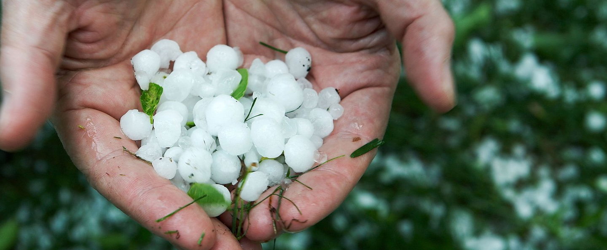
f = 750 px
Check whether the width of the round white hailstone @ (223, 113) is under 0.03 m. (yes/no)
Answer:
Yes
need width of the green leaf @ (209, 194)
Give it in m.
Answer:
Approx. 0.010 m
How wide is the pile of hailstones @ (224, 118), so I know how far to open the claw (m)?
Answer:
Approx. 0.093 m
